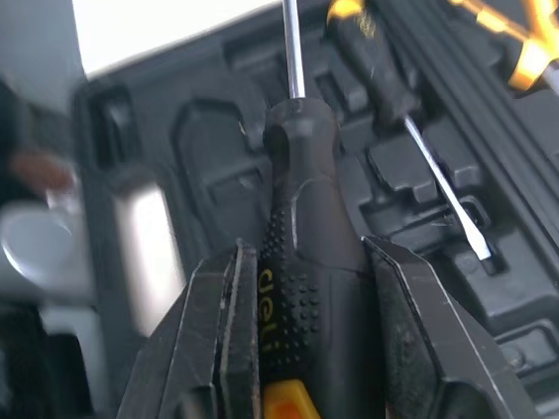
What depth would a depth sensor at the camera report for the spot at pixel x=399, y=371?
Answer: approx. 65 mm
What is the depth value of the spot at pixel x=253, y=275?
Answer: approx. 73 mm
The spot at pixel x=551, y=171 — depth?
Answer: approx. 160 mm
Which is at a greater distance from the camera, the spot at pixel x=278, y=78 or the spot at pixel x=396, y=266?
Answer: the spot at pixel x=278, y=78
